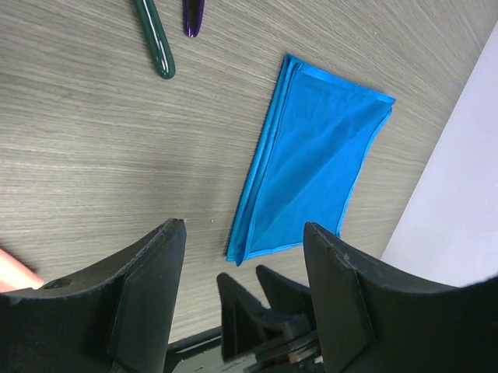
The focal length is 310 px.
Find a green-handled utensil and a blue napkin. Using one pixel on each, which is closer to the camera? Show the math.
Green-handled utensil: pixel (156, 40), depth ≈ 21.5 cm
Blue napkin: pixel (325, 120), depth ≈ 38.5 cm
Comparison: 21.5 < 38.5
Answer: green-handled utensil
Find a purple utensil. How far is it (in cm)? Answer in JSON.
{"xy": [194, 22], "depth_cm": 23.1}
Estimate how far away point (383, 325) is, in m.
0.063
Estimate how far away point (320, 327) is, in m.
0.118
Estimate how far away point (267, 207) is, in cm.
38.1
